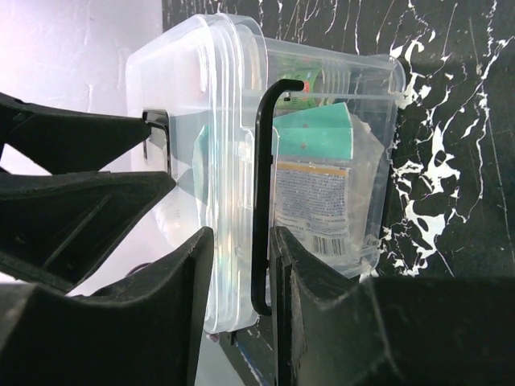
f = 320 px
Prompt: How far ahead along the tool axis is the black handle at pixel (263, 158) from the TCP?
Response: 1.6 centimetres

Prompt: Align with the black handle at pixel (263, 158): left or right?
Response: right

